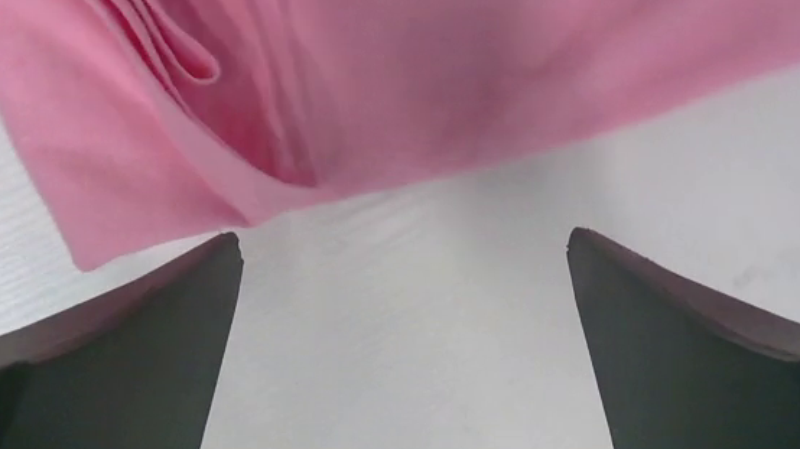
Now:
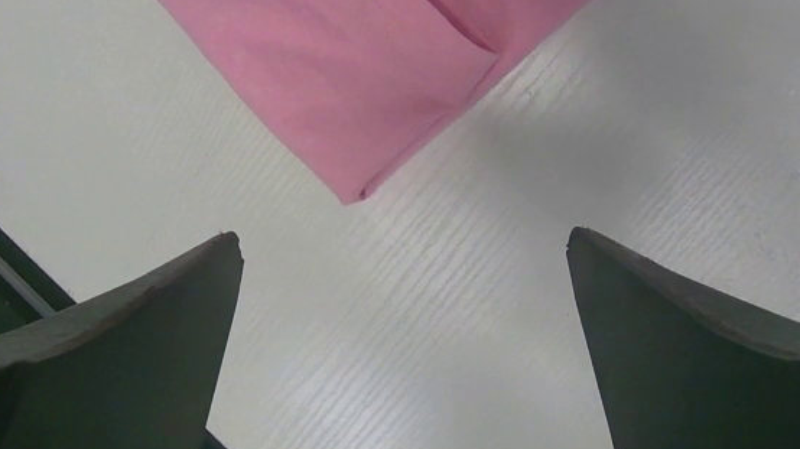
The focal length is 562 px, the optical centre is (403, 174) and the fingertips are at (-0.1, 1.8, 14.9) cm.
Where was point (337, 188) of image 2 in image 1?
[79, 250]
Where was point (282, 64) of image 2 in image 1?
[69, 85]
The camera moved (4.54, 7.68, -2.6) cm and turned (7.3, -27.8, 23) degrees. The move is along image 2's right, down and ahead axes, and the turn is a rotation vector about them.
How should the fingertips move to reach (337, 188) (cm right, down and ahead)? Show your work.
In image 1: (79, 250)
Lens distortion: small
Corrected for the turn = (79, 250) rotated by (-7.3, 27.8, -23) degrees = (433, 370)
Shift in y = 370 - 188 = 182 px
Pixels from centre = 370 - 174 = 196 px
Depth = (focal length * move down - pixels from centre * move ahead) / shift = (562 * 7.68 - 196 * (-2.6)) / 182 = (4316.16 - (-509.6)) / 182 = 4825.76 / 182 = 26.5 cm
Right of the camera = (x - centre x) * depth / focal length = (337 - 403) * 26.5 / 562 = -3.1 cm
Down from the camera = (y - centre y) * depth / focal length = (188 - 174) * 26.5 / 562 = 0.7 cm
Offset = (right, down, depth) - fingertips = (-3.1, 0.7, 26.5) - (-0.1, 1.8, 14.9) = (-3.0, -1.1, 11.6) cm
If I closed now, would that point be between the fingertips? no
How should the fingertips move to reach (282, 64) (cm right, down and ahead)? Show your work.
In image 1: (69, 85)
Lens distortion: small
Corrected for the turn = (69, 85) rotated by (-7.3, 27.8, -23) degrees = (375, 232)
Shift in y = 232 - 64 = 168 px
Pixels from centre = 232 - 174 = 58 px
Depth = (focal length * move down - pixels from centre * move ahead) / shift = (562 * 7.68 - 58 * (-2.6)) / 168 = (4316.16 - (-150.8)) / 168 = 4466.96 / 168 = 26.6 cm
Right of the camera = (x - centre x) * depth / focal length = (282 - 403) * 26.6 / 562 = -5.7 cm
Down from the camera = (y - centre y) * depth / focal length = (64 - 174) * 26.6 / 562 = -5.2 cm
Offset = (right, down, depth) - fingertips = (-5.7, -5.2, 26.6) - (-0.1, 1.8, 14.9) = (-5.6, -7.0, 11.7) cm
If I closed now, would that point be between the fingertips? no
